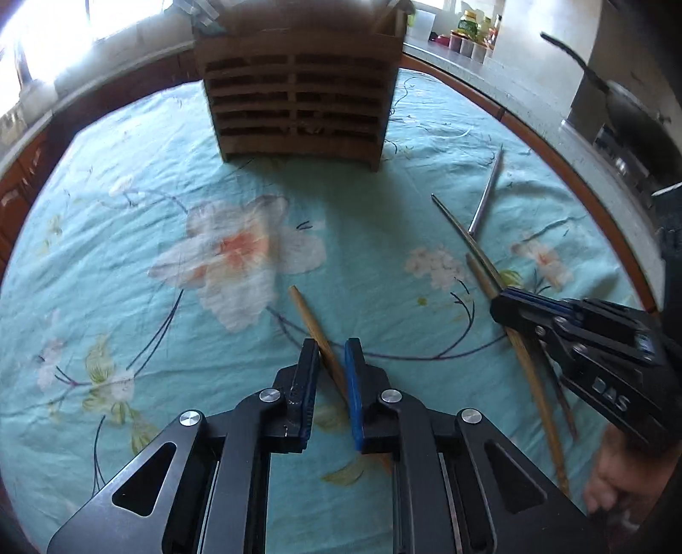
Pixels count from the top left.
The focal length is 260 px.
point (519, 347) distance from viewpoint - 5 in.
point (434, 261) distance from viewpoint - 6 in.
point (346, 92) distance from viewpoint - 6 in.
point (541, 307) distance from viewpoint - 4 in.
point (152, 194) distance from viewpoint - 7 in.
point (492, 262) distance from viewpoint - 6 in.
